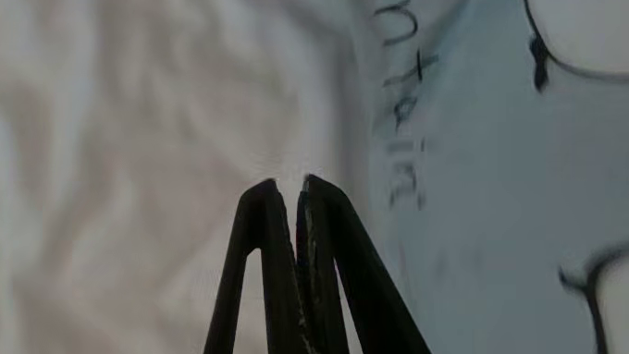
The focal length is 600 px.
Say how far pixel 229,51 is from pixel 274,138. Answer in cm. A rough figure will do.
About 5 centimetres.
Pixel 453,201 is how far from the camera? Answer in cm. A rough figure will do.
About 24 centimetres.
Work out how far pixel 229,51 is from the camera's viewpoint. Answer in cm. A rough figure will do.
About 31 centimetres.
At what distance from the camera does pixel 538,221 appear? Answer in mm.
About 223 millimetres.
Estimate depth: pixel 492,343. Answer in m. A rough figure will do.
About 0.23 metres.
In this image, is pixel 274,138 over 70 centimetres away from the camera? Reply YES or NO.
NO.
